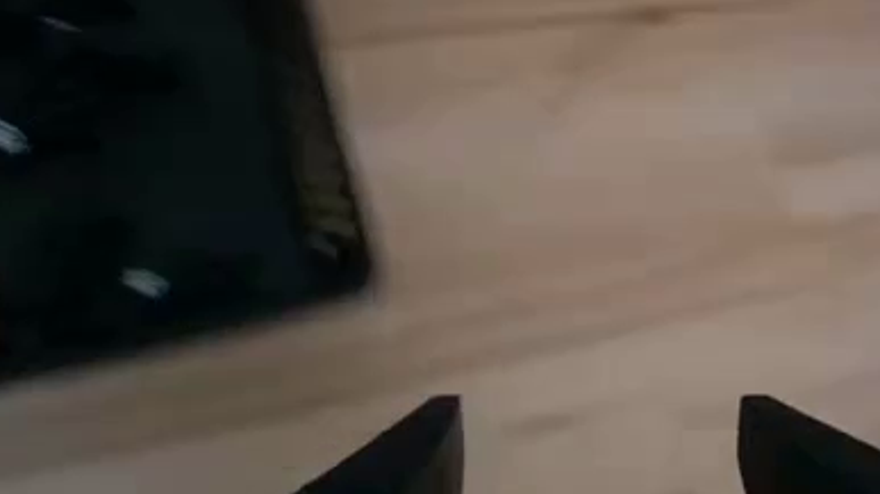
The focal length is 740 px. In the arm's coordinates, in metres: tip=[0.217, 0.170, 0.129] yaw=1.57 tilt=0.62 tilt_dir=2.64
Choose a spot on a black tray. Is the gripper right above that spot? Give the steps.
Black tray: pixel (60, 112)
Spot straight below the gripper: (438, 435)
Offset right in the image ≈ -0.114 m
Offset up in the image ≈ 0.090 m
Image right, in the arm's axes = (cos(yaw), sin(yaw)) = (cos(1.57), sin(1.57)) = (0.001, 1.000)
Image up, in the arm's axes = (-sin(yaw), cos(yaw)) = (-1.000, 0.001)
Move = offset right × image right + offset up × image up = -0.114 × (0.001, 1.000) + 0.090 × (-1.000, 0.001) = (-0.090, -0.114) m
Target = tip + move = (0.217, 0.170) + (-0.090, -0.114) = (0.127, 0.056) m
Distance to move = √((-0.090)² + (-0.114)²) = 0.145 m
Lined up (within 0.02 m)? 0.145 ≥ 0.02, so no
